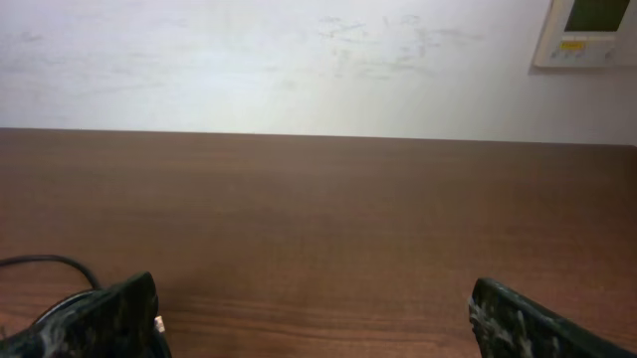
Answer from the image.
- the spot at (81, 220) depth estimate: 396 mm
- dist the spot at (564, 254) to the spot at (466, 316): 162 mm
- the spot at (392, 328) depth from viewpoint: 271 mm
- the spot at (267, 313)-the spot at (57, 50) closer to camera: the spot at (267, 313)
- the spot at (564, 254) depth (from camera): 351 mm
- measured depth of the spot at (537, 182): 482 mm
